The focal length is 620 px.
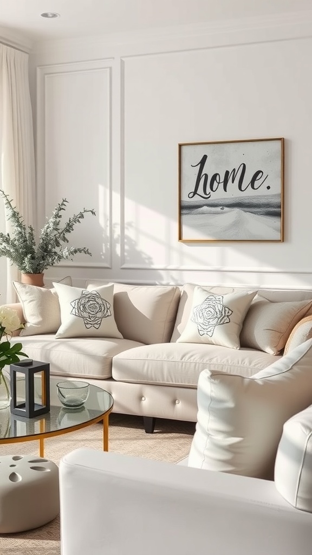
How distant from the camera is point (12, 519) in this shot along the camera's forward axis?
7.97ft

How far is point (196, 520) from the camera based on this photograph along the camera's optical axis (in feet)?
4.62

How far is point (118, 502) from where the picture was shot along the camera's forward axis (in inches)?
59.1

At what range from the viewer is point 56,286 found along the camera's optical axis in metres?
4.41

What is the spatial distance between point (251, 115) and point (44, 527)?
10.6ft

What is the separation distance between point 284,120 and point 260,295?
1305 mm

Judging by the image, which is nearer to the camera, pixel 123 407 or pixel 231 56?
pixel 123 407

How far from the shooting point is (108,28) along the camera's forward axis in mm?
4840

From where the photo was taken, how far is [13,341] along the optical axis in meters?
4.12

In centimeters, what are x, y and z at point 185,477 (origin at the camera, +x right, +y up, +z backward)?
(7, -47, -146)

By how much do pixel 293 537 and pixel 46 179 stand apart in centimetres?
443

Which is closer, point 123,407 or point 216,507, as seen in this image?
point 216,507

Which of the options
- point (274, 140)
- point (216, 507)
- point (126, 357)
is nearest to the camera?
point (216, 507)

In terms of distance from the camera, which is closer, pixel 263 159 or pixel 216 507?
pixel 216 507

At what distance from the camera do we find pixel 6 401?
276 cm

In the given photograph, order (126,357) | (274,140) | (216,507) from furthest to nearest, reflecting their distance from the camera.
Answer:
1. (274,140)
2. (126,357)
3. (216,507)

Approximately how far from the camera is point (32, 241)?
15.9ft

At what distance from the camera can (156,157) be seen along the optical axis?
16.1 feet

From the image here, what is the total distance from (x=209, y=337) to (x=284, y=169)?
1.42 metres

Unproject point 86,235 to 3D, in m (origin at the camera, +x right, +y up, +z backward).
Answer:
(-0.57, 0.35, -5.15)

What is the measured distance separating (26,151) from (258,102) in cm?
196

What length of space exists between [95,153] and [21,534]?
334 cm

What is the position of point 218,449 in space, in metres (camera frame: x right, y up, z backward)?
(0.15, -0.42, -1.53)
